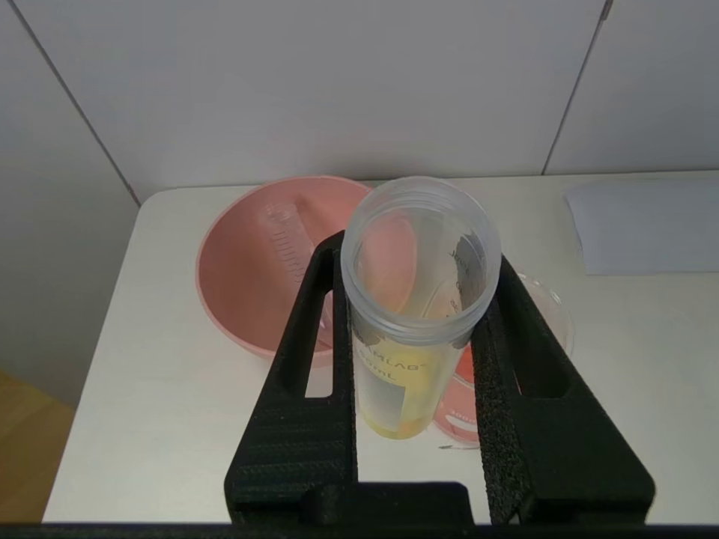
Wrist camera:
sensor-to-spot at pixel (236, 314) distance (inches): 13.8
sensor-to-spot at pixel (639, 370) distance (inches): 13.9
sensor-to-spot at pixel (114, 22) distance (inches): 13.0
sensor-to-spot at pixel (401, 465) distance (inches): 12.8
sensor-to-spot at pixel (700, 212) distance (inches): 16.7
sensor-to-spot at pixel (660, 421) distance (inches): 13.1
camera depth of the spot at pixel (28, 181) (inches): 17.9
